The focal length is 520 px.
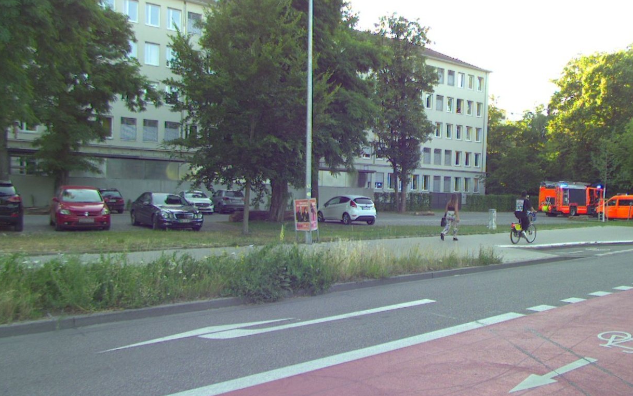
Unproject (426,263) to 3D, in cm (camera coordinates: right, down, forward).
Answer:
(237, 134, 1096)

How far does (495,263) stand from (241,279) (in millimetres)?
6642

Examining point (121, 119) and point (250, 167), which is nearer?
point (250, 167)

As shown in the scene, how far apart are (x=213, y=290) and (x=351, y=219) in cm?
1770

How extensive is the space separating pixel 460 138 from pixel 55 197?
53633mm

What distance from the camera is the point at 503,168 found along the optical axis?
6045 centimetres

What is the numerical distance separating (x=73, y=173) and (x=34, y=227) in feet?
53.2

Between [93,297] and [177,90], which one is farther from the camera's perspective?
[177,90]

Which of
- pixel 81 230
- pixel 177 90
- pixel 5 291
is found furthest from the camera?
pixel 81 230

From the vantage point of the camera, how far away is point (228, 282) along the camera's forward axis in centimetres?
814

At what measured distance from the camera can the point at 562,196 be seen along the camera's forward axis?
45794 millimetres

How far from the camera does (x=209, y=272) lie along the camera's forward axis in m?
7.95

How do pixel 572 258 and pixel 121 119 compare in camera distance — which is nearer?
pixel 572 258

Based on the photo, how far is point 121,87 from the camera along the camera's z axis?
109 ft

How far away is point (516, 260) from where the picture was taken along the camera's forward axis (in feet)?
41.2

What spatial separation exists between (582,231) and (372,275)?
54.0 ft

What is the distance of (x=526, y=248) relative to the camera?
1503 centimetres

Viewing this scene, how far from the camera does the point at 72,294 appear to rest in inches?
265

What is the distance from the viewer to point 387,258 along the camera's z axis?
10531 millimetres

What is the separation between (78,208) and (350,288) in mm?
12979

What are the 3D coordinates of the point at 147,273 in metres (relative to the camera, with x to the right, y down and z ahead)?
(-2.46, 1.07, 7.68)

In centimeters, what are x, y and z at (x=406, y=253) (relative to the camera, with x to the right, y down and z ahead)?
(200, 117, 1122)

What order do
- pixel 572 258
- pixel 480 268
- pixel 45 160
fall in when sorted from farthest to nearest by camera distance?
pixel 45 160
pixel 572 258
pixel 480 268
